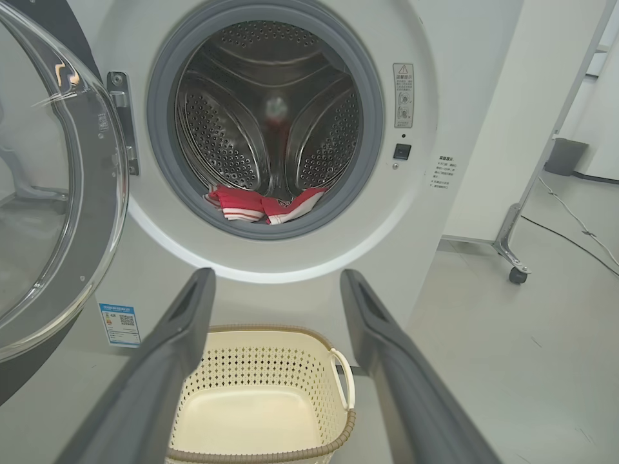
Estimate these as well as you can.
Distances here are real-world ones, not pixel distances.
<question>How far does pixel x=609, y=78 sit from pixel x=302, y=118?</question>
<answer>3.327 m</answer>
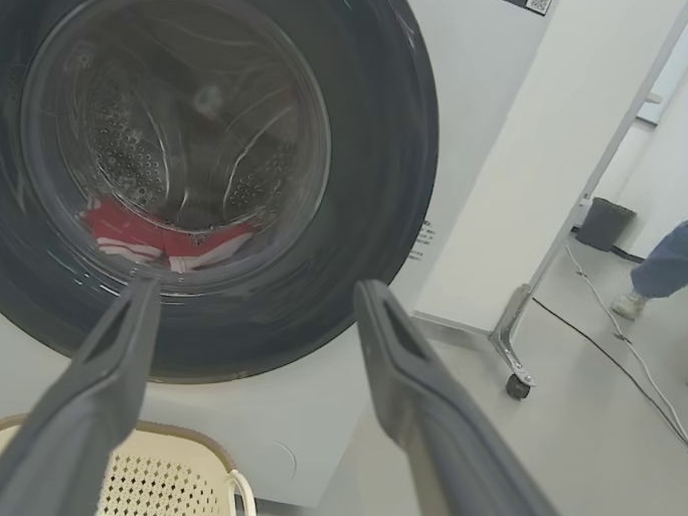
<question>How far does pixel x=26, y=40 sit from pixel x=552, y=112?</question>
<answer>1.041 m</answer>
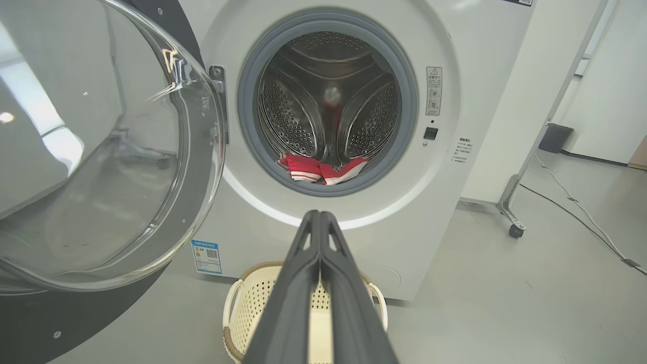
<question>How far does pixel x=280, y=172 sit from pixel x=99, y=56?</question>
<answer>0.324 m</answer>
